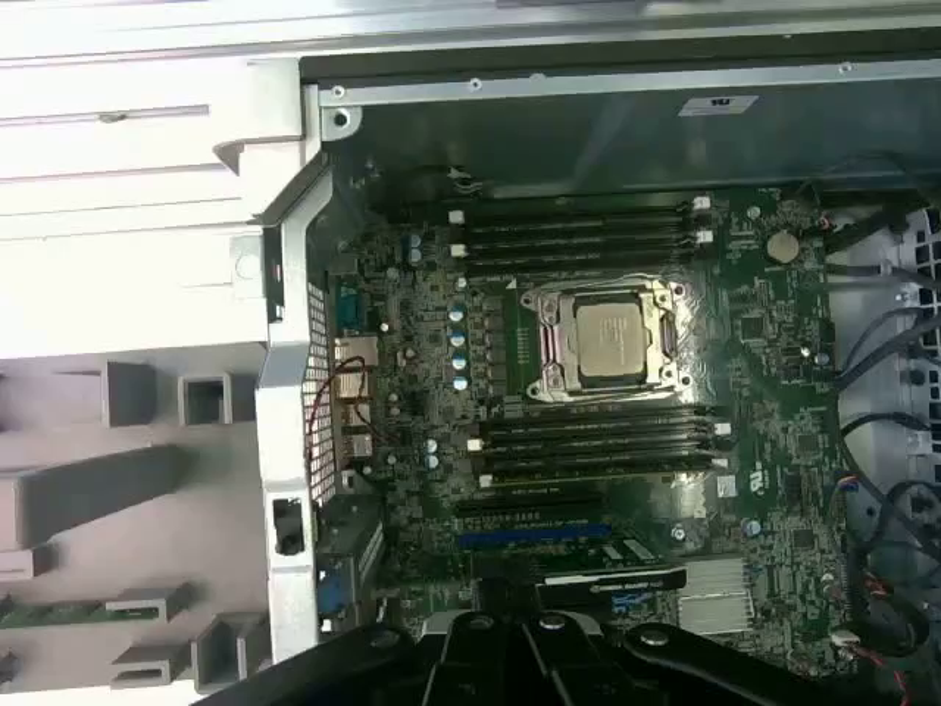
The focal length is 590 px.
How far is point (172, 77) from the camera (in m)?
0.378
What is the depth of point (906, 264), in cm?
37.0
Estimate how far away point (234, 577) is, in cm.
36.1
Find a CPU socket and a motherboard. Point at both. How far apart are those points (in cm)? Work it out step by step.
CPU socket: at (606, 331), depth ≈ 35.3 cm
Motherboard: at (585, 397), depth ≈ 35.7 cm
Gap in the image plane ≈ 4.2 cm
Depth gap = 35.7 − 35.3 = 0.4 cm
Distance = √(gap in the image plane² + depth gap²) = √(4.2² + 0.4²) = 4.2 cm
